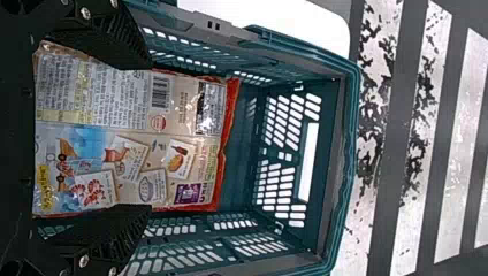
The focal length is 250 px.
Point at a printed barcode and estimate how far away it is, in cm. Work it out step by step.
Position in the image: (161, 94)
Endpoints: (161, 78), (161, 107)
Apparent span = 107 - 78 = 29 px
Physical span ≈ 2.9 cm
Depth = focal length * physical span / apparent span = 250 * 2.9 / 29 = 25.0 cm
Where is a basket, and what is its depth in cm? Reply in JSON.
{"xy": [272, 234], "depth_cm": 29.1}
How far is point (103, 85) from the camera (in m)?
0.23
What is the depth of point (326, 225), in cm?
24.3
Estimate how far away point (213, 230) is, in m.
0.28
